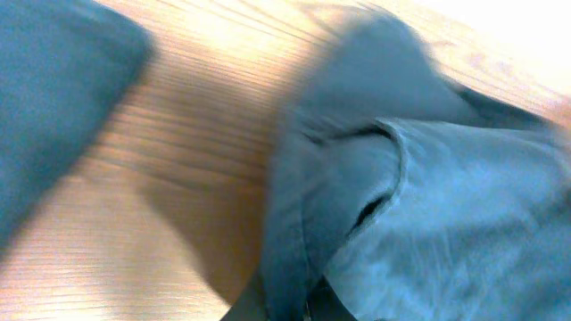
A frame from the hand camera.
extra depth of point (210, 102) over point (84, 76): 8.5 cm
camera-to-point (469, 69) distance: 49.8 cm
distance camera to point (129, 212): 22.6 cm
